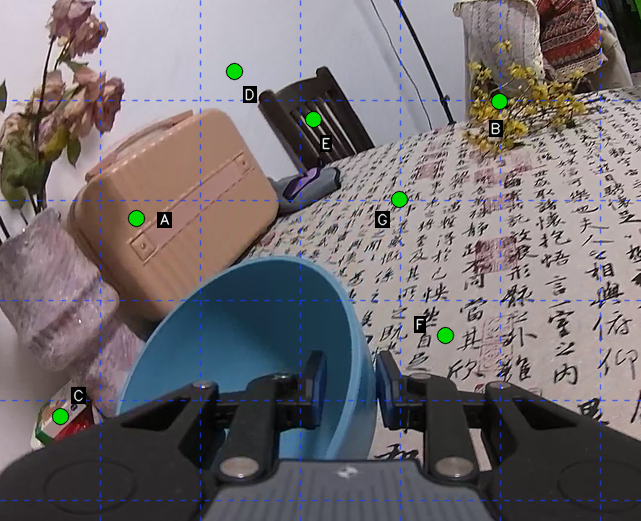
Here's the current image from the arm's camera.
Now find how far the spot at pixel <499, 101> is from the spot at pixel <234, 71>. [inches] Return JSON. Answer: {"estimate_in": 33.9}
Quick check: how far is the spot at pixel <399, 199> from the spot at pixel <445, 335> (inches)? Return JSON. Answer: {"estimate_in": 10.9}
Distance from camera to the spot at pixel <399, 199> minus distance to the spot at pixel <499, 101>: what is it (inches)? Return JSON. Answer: {"estimate_in": -22.5}
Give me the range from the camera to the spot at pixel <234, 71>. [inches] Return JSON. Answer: {"estimate_in": 34.5}
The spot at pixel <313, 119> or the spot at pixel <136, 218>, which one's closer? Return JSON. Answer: {"estimate": "spot at pixel <136, 218>"}
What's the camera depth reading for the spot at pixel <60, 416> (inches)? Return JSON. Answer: {"estimate_in": 13.9}
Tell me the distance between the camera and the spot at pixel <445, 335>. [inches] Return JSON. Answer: {"estimate_in": 10.0}
